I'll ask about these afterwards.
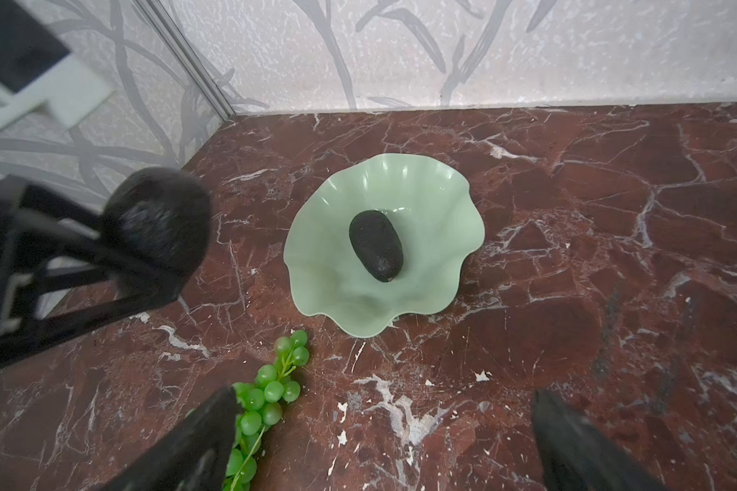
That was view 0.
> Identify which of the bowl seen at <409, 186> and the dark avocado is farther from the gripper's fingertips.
the bowl
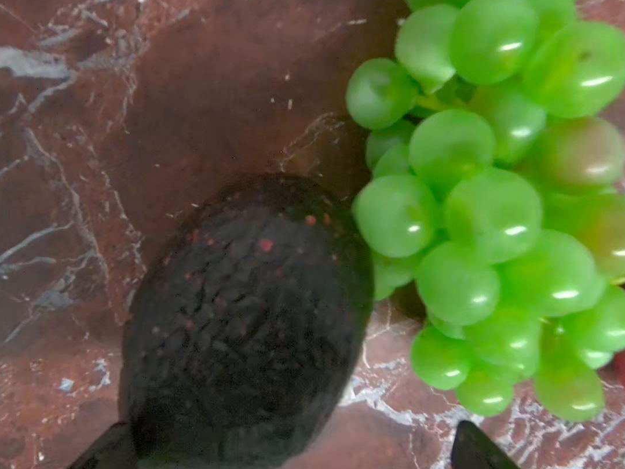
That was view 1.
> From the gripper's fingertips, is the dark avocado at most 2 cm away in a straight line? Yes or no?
no
